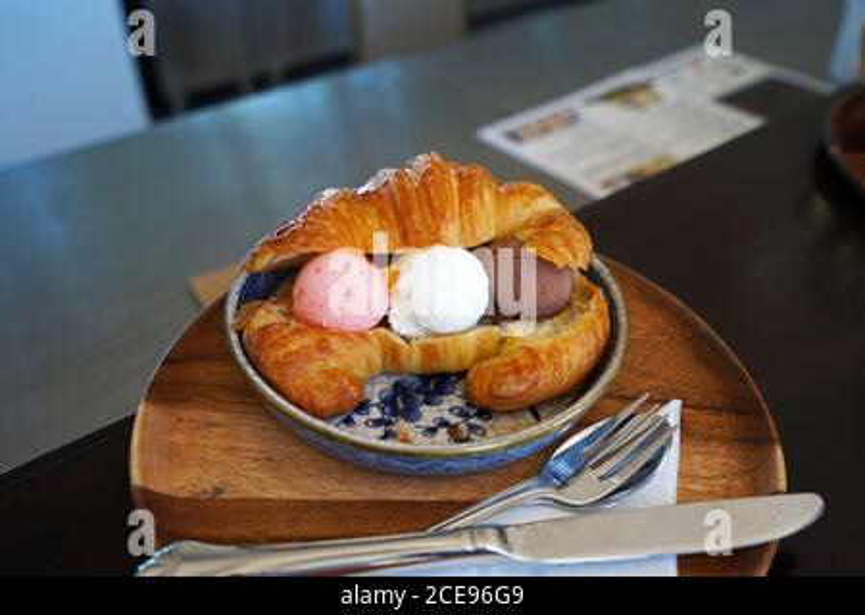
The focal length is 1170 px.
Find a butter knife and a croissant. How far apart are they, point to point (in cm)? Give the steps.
Butter knife: at (519, 541), depth ≈ 37.8 cm
Croissant: at (427, 223), depth ≈ 44.2 cm
Gap across the image ≈ 11.2 cm
Depth gap = 44.2 − 37.8 = 6.4 cm
Total distance = √(gap across the image² + depth gap²) = √(11.2² + 6.4²) = 12.9 cm
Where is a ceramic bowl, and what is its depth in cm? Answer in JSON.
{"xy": [429, 404], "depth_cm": 43.2}
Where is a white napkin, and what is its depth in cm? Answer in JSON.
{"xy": [546, 512], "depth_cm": 39.8}
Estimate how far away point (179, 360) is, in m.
0.454
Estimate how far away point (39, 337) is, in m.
0.583
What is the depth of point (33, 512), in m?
0.407
